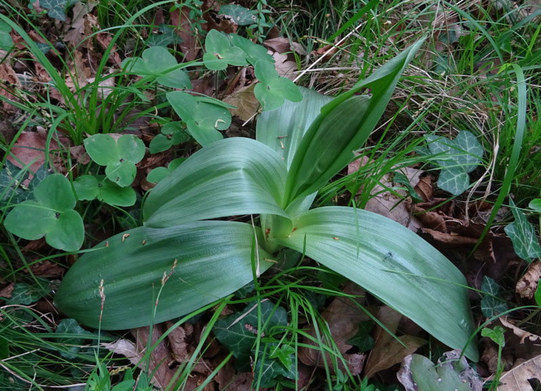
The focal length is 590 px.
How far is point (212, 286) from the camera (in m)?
0.45
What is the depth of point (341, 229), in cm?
46.5
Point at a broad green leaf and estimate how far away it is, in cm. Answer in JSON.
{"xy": [146, 267], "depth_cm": 45.4}
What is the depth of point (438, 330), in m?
0.44
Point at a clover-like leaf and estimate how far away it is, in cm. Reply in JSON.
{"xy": [49, 215], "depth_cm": 45.8}
